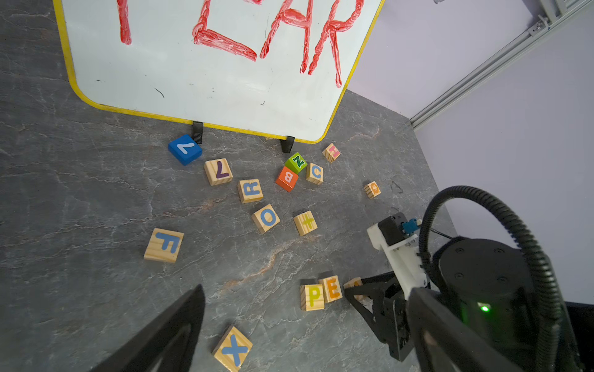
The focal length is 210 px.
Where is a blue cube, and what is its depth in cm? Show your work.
Location: (184, 149)
Edges: (176, 157), (193, 141)
Span in the image = sqrt((193 - 176)^2 + (157 - 141)^2) = 23 px
True span ≈ 3.1 cm
Distance from the camera = focal length * true span / span in the image = 210 * 3.1 / 23 = 28.3 cm
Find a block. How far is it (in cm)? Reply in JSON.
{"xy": [164, 247], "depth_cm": 23.0}
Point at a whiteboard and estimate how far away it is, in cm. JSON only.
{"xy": [145, 73], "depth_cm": 24.7}
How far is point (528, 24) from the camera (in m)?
0.58
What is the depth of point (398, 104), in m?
0.74
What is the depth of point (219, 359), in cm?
21.7
